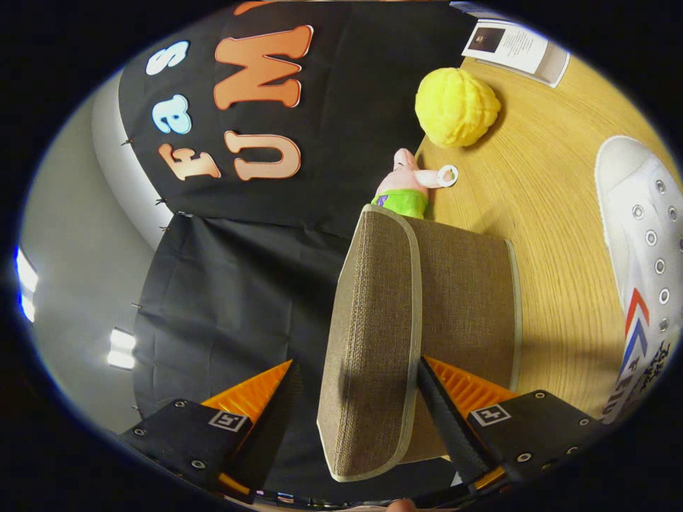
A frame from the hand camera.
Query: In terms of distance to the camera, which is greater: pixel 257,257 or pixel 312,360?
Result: pixel 257,257
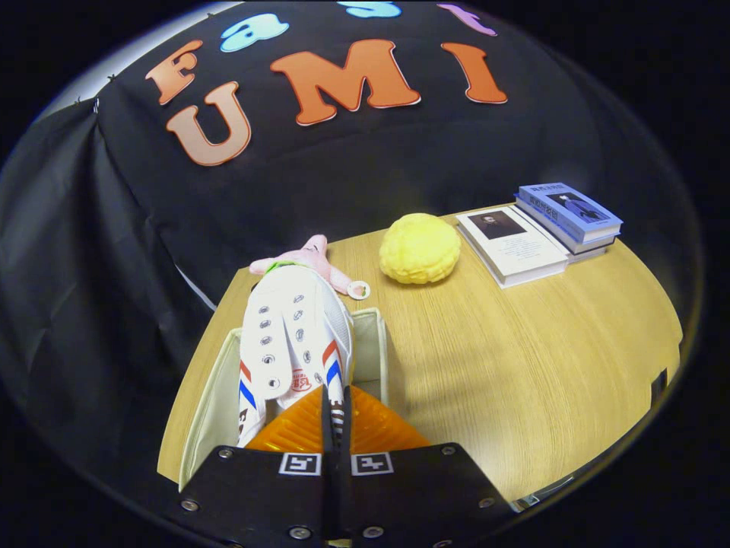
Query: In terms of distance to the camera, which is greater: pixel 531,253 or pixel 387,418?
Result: pixel 531,253
